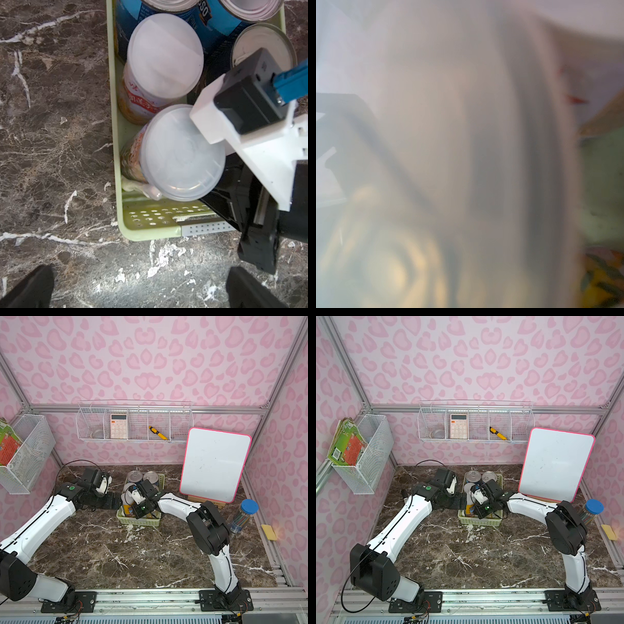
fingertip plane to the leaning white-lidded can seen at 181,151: 6.7 cm
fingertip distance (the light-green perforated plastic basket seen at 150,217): 14.2 cm
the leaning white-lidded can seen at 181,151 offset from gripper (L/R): 3.0 cm right
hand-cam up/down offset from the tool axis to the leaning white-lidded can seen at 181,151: 3.4 cm up
